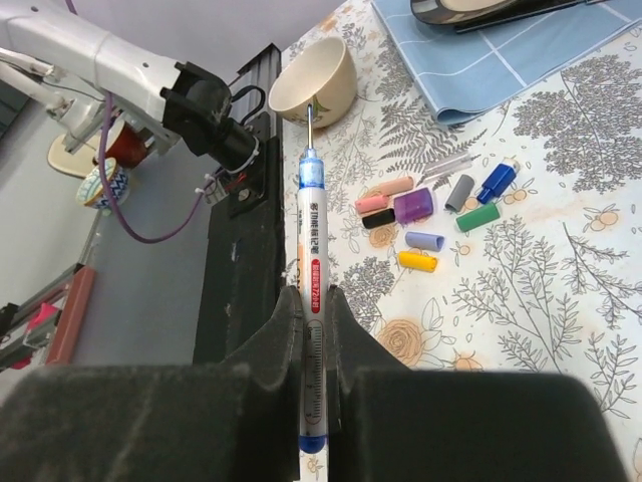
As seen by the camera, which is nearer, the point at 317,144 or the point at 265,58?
the point at 317,144

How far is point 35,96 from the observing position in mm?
1227

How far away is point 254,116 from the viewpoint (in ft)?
2.15

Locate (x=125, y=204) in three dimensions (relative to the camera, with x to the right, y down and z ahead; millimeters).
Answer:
(-423, -89, 848)

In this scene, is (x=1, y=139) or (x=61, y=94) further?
(x=1, y=139)

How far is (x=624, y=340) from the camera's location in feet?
0.71

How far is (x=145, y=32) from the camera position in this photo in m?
0.74

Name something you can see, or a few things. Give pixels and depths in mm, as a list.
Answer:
- white pen [310, 216]: 133 mm

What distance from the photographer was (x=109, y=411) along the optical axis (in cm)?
3.3

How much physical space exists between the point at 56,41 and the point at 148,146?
0.53 metres

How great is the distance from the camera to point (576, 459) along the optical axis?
0.099 ft

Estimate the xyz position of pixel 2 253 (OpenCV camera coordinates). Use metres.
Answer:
(-1.827, 0.047, 2.232)

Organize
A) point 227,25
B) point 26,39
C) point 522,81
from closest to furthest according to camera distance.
point 522,81 → point 26,39 → point 227,25

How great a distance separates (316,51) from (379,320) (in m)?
0.36

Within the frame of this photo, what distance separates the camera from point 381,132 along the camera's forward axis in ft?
1.42

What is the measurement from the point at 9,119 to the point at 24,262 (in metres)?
0.95

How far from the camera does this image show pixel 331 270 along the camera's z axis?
0.38 m

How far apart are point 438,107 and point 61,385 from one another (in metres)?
0.37
